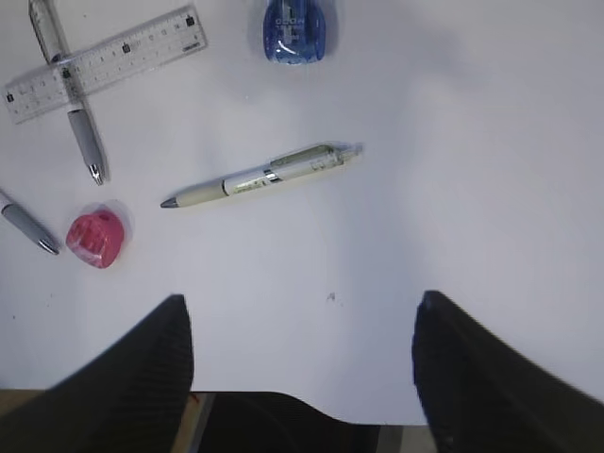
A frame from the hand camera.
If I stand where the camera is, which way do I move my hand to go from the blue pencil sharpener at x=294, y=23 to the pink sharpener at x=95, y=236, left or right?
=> left
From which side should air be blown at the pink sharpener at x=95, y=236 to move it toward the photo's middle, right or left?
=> left
